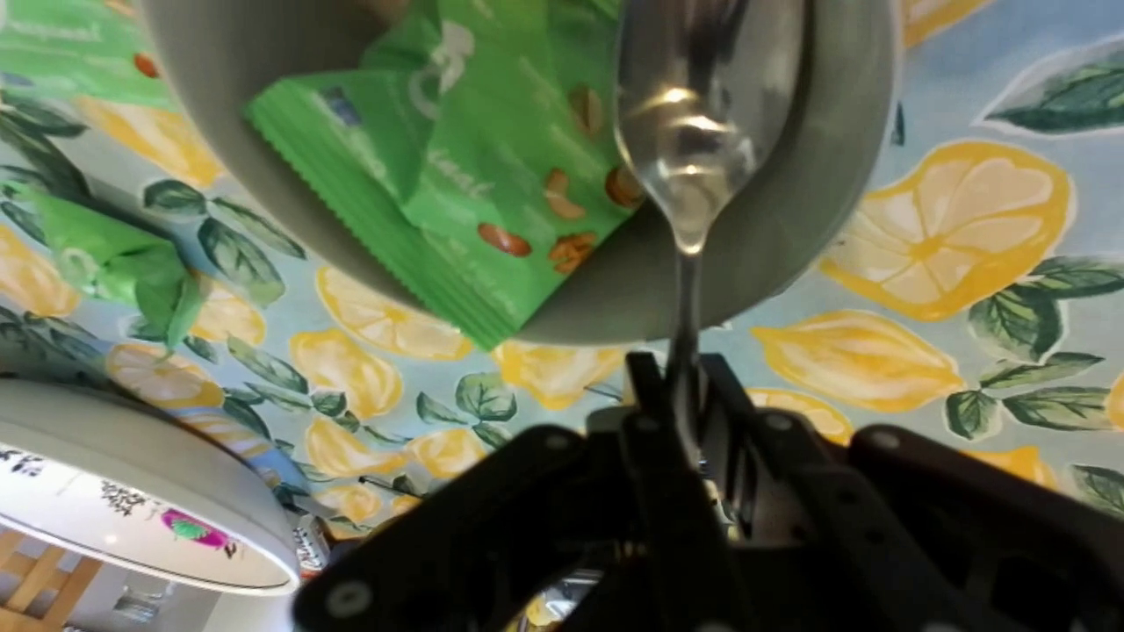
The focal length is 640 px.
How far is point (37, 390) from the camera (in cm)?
42.9
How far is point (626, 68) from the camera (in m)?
0.13
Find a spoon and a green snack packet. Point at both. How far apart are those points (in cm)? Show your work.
Spoon: pixel (708, 51), depth ≈ 12.4 cm
Green snack packet: pixel (123, 266), depth ≈ 27.5 cm
Offset in the image plane ≈ 21.8 cm
Depth offset = 27.5 - 12.4 = 15.1 cm
Distance = √(offset in the image plane² + depth offset²) = √(21.8² + 15.1²) = 26.5 cm
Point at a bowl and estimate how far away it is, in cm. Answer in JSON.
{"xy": [232, 45], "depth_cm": 14.6}
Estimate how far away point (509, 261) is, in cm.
17.0
